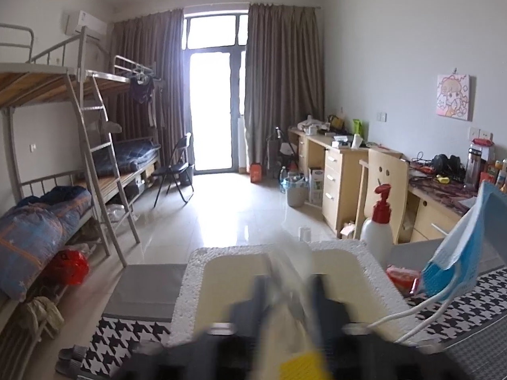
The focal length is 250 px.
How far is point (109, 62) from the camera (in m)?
2.453
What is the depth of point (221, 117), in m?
3.405
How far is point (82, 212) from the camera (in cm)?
123.9
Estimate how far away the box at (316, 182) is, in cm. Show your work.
True size ≈ 39.0 cm
Edges: (316, 168), (316, 205)
Size in pixels = 205 - 168 = 37 px
Depth = focal length × true size / size in pixels = 250 × 39.0 / 37 = 263.5 cm
